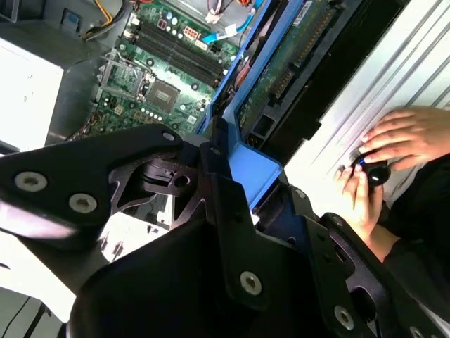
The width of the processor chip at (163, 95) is 1.7 inches.
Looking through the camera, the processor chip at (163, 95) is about 17.2 inches away.
